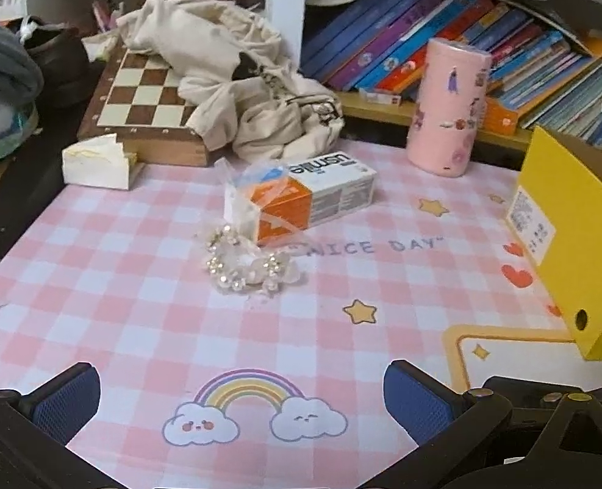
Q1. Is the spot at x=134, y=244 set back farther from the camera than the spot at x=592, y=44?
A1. no

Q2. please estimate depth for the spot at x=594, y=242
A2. 0.330 m, roughly.

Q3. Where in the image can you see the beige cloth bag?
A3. x=243, y=80

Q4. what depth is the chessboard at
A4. I'd say 0.478 m.

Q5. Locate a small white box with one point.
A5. x=99, y=162

